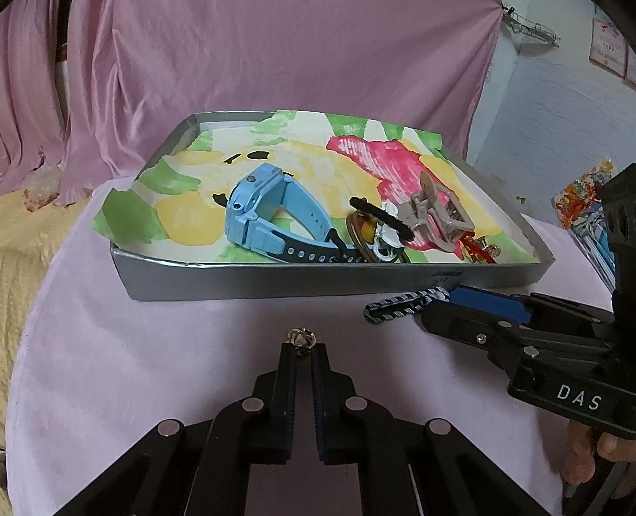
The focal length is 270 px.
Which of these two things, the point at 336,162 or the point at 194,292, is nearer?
the point at 194,292

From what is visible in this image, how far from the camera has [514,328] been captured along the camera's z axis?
0.306 feet

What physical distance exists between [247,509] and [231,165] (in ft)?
0.84

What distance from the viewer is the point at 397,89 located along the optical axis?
82.7 centimetres

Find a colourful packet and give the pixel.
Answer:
[584,197]

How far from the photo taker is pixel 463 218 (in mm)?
196

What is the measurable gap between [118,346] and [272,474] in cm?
9.7

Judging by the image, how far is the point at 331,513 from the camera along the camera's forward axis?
0.242 feet

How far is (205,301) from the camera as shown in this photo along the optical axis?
0.14 metres

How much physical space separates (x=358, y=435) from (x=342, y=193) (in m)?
0.20

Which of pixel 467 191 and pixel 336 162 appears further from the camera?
pixel 467 191

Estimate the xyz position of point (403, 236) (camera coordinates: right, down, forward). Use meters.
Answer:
(0.054, -0.015, 0.166)

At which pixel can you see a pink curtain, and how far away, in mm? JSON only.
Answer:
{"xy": [263, 56], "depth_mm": 665}

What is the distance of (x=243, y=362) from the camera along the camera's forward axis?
4.59 inches

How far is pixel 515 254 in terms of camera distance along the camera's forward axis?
0.739 ft

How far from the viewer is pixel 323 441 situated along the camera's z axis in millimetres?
63

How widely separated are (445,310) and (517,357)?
5.2 centimetres

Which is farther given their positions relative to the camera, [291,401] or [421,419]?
[421,419]

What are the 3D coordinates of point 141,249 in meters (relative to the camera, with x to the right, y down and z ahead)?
(-0.094, -0.007, 0.124)
